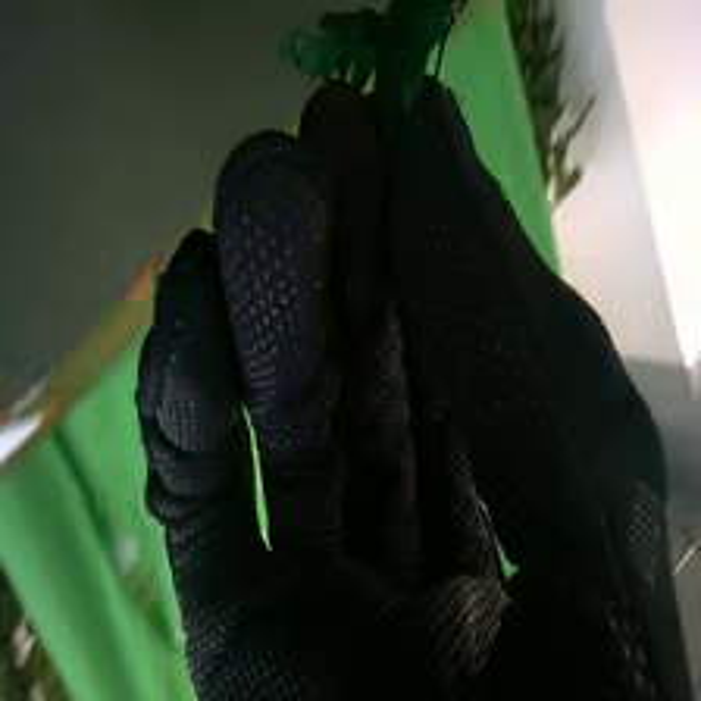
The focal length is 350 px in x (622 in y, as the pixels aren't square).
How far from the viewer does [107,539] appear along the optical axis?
3.965 ft

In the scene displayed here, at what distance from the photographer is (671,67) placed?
216.4 cm

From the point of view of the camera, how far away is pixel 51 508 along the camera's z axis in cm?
116.8

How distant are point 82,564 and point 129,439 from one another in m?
0.274

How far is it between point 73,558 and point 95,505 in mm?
114

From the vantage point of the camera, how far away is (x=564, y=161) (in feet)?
8.014

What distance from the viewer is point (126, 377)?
3.990 ft

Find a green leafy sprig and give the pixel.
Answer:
[411, 35]

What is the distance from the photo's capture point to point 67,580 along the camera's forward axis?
1.173 meters

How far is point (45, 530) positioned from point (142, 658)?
39.7 cm

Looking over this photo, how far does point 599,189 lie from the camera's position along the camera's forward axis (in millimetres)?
2434

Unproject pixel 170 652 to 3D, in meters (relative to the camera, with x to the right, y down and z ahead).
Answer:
(-0.652, 0.609, 1.246)

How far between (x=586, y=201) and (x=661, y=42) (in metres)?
0.624

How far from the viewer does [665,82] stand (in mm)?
2187

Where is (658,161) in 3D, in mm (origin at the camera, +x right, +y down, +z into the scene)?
(1993, -688, 2292)
